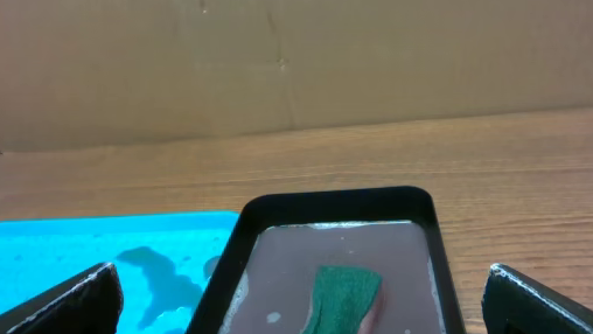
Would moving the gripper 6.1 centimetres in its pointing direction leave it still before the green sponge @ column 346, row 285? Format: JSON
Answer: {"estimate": true}
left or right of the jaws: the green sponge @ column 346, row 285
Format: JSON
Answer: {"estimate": "right"}
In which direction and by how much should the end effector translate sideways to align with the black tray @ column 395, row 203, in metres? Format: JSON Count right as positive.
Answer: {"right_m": 0.094}
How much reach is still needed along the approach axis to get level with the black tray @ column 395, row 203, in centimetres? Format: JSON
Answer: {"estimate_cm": 25.0}
